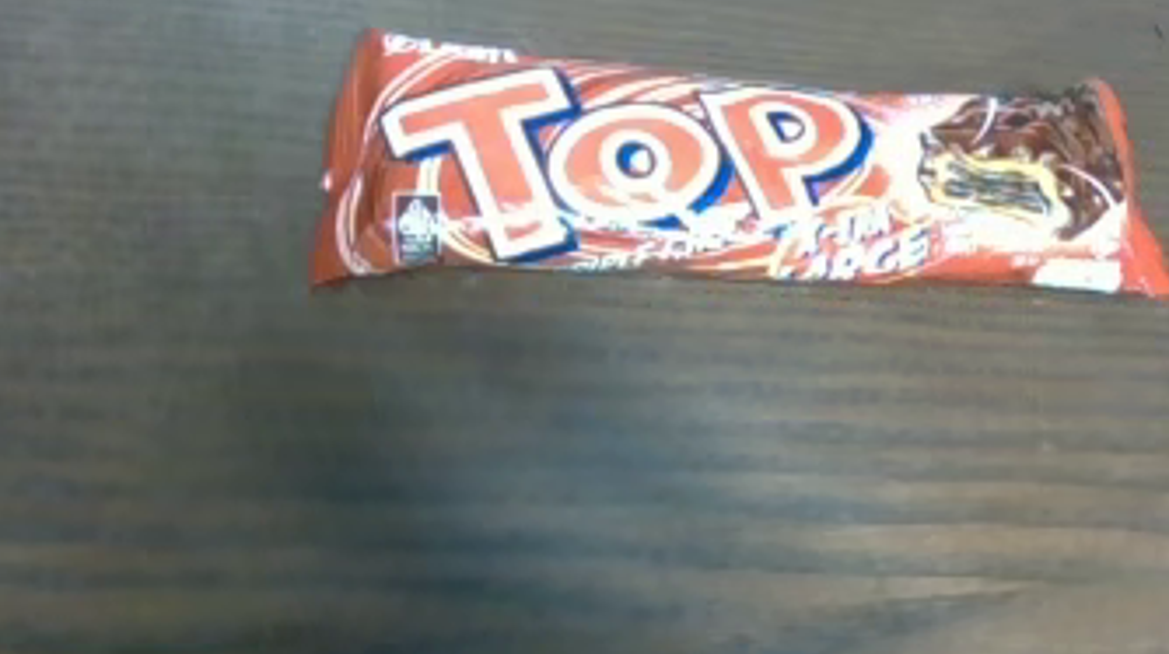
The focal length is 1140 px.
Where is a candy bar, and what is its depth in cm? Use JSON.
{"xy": [726, 190], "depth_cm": 21.8}
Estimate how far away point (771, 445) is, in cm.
21.3
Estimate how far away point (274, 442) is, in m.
0.189
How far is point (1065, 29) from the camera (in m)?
0.288
